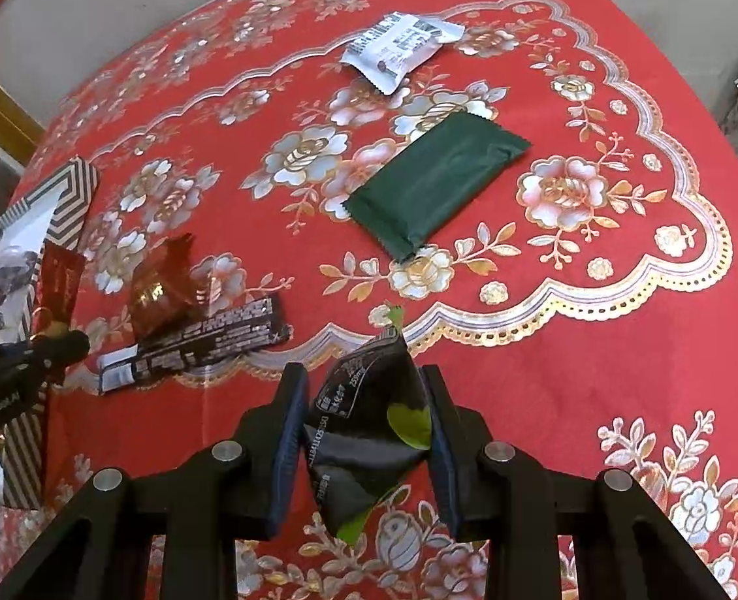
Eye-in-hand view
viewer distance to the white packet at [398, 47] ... 23.1 centimetres
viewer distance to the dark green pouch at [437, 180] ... 19.4 centimetres
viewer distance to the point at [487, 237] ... 18.3 centimetres
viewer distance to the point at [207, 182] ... 26.5 centimetres
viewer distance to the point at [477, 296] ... 17.4 centimetres
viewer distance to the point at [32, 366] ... 14.4 centimetres
